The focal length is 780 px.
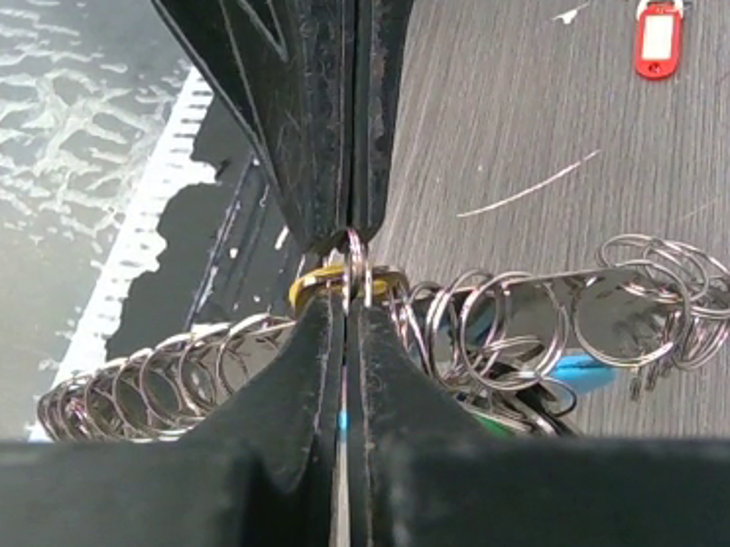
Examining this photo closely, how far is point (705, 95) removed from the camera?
396 millimetres

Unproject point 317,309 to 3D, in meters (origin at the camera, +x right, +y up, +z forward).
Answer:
(-0.008, -0.006, 0.136)

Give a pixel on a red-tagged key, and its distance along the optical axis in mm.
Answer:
[658,34], 414 mm

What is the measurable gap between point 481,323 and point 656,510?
0.114m

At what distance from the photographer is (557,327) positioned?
0.150m

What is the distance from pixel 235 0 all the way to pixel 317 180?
49 mm

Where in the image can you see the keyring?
[605, 313]

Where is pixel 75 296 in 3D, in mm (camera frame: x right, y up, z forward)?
(-163, -12, 434)

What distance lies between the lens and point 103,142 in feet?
1.578

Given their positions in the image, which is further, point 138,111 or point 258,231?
point 138,111

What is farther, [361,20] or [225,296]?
[225,296]

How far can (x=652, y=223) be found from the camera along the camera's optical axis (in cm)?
37.3

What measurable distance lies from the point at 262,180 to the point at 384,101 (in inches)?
11.93

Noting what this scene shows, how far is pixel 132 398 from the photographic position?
0.173 meters

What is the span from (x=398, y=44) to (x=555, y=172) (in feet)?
0.895

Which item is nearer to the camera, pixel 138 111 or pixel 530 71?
pixel 530 71

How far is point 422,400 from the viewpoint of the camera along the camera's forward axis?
0.095 m

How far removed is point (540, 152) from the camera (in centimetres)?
40.5

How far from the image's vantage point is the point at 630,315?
153 mm
